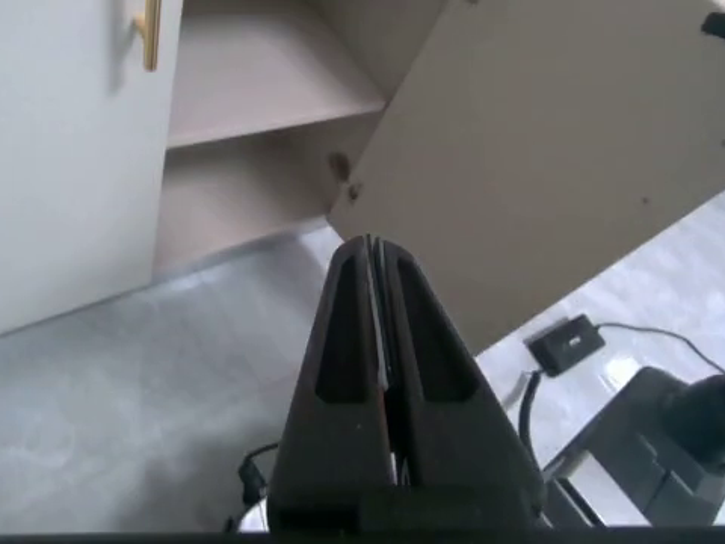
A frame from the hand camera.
Operator: Which is closer to where the photo was taken from, the surface at (212, 34) or the small black box at (565, 340)?
Robot: surface at (212, 34)
Operator: What is the depth value of the surface at (30, 416), in inches? Round it.
Robot: 27
Operator: How far away from the viewer does the surface at (64, 513) sit, in inches? Round it.
Robot: 26
Operator: Please tell me the depth of the surface at (135, 58) as seen from the camera. Answer in inches. Round it.
Robot: 16
Operator: Measure the small black box at (565, 340) to the surface at (689, 118), straight line. Answer in inches. Round it.
Robot: 32
Operator: The surface at (35, 523) further away than the surface at (689, 118)? Reply YES or NO.
Robot: YES
Operator: Give me the range from the camera to the surface at (249, 130). Answer in inches. Round it.
Robot: 25
